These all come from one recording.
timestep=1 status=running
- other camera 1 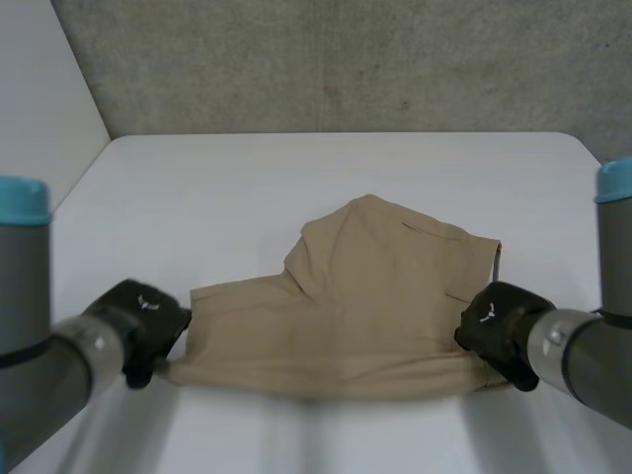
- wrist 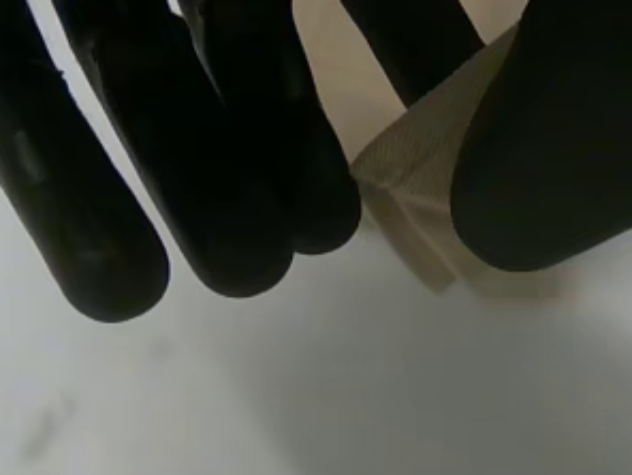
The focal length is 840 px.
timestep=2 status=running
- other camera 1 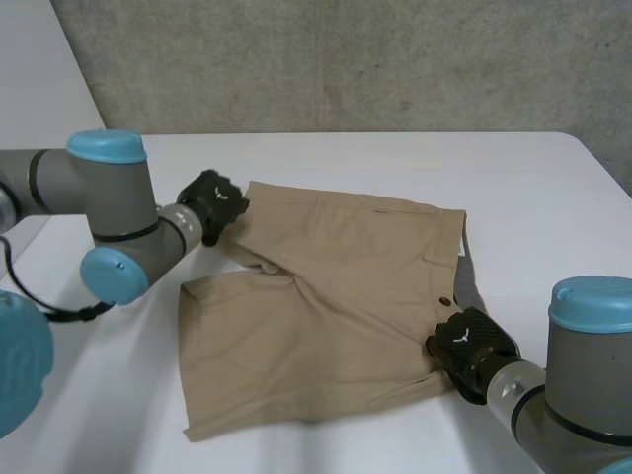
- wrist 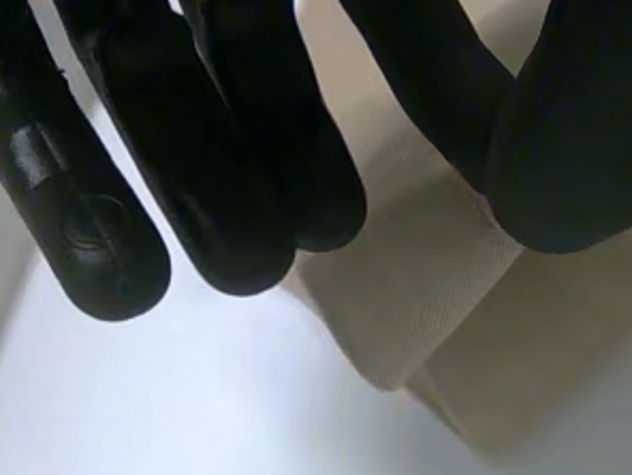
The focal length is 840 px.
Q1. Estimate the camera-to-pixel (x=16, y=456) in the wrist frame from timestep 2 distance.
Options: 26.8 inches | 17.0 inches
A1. 17.0 inches

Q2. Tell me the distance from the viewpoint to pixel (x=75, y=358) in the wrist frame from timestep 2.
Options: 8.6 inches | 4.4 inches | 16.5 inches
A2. 16.5 inches

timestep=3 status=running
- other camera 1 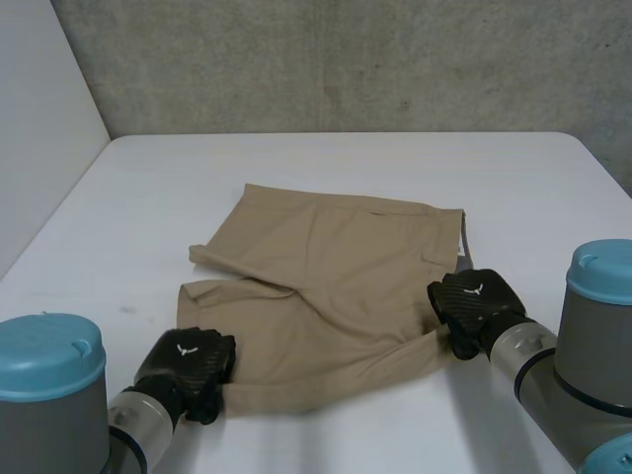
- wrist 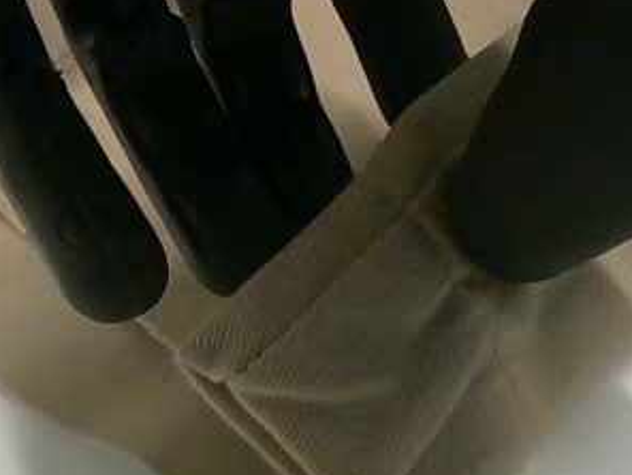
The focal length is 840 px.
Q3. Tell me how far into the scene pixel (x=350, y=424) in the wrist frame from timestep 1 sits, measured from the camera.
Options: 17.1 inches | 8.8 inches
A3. 8.8 inches

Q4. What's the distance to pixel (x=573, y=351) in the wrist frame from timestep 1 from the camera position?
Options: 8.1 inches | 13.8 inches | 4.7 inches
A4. 8.1 inches

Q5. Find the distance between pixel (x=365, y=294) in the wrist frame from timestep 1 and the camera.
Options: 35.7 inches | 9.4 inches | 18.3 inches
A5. 9.4 inches

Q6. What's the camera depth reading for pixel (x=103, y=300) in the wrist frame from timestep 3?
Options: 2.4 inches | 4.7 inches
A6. 4.7 inches

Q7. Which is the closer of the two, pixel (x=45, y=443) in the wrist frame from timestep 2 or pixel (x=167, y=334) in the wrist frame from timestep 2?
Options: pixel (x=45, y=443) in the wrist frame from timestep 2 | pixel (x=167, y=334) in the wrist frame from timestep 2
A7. pixel (x=167, y=334) in the wrist frame from timestep 2

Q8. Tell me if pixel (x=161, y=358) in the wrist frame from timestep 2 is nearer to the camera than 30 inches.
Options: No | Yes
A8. Yes

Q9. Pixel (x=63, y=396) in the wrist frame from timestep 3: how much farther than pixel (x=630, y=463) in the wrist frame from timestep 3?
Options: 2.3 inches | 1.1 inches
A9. 1.1 inches

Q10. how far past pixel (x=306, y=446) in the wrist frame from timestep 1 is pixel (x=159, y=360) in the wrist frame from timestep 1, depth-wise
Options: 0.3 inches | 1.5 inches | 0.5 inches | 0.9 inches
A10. 1.5 inches

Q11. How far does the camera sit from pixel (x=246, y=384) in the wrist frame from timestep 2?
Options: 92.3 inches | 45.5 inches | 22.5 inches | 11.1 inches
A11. 11.1 inches

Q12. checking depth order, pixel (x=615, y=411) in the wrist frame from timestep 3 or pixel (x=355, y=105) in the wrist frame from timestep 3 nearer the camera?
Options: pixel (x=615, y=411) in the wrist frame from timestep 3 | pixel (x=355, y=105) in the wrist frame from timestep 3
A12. pixel (x=615, y=411) in the wrist frame from timestep 3

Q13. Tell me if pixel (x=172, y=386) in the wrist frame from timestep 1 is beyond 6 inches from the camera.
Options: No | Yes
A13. Yes

